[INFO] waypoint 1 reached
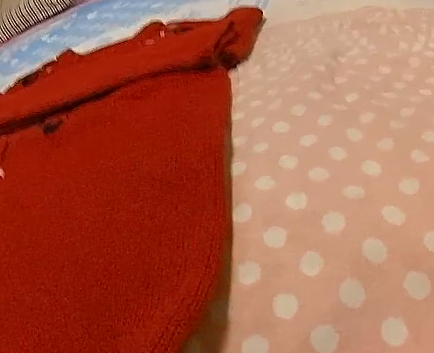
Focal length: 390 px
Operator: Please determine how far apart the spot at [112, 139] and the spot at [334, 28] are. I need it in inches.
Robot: 9.6 inches
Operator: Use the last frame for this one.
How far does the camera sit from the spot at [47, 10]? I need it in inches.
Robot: 59.9 inches
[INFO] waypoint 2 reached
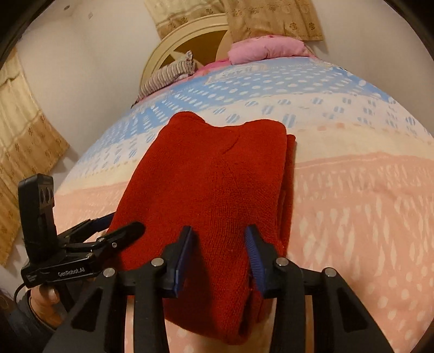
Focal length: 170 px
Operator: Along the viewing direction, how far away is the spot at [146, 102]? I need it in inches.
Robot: 39.2 inches
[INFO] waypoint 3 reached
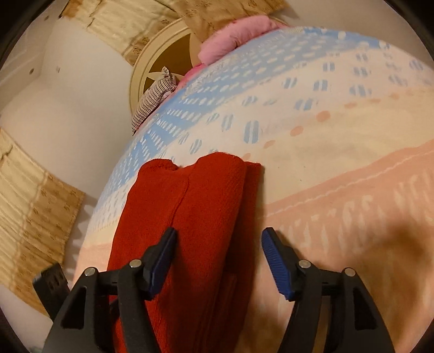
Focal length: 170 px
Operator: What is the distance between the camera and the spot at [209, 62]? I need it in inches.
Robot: 31.3 inches
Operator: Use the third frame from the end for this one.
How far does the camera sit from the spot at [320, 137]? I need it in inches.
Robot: 7.6 inches
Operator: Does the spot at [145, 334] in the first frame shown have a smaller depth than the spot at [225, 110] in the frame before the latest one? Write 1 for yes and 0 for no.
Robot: 1
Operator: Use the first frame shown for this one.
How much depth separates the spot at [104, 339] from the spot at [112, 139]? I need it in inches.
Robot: 4.6 inches
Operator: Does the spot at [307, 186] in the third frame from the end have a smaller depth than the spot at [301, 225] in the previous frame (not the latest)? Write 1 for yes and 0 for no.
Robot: 0
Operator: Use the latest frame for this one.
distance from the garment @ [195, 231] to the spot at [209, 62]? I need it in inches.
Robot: 40.5 inches
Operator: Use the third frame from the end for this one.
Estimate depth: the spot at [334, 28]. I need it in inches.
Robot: 13.7 inches
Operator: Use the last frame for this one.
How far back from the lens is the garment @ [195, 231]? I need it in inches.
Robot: 4.6 inches
